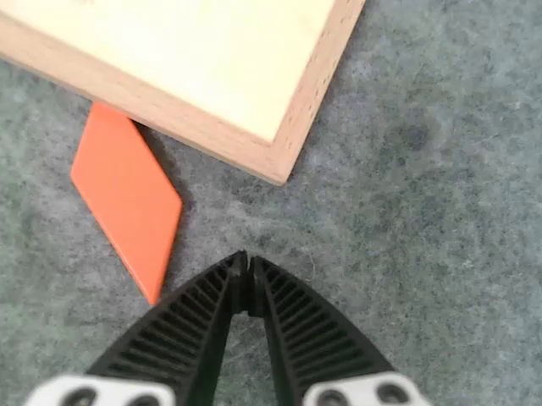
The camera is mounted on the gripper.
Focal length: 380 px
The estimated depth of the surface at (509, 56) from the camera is sixteen centimetres.
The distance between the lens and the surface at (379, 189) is fifteen centimetres.
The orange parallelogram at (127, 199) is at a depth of twelve centimetres.
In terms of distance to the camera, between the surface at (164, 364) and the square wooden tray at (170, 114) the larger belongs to the square wooden tray at (170, 114).
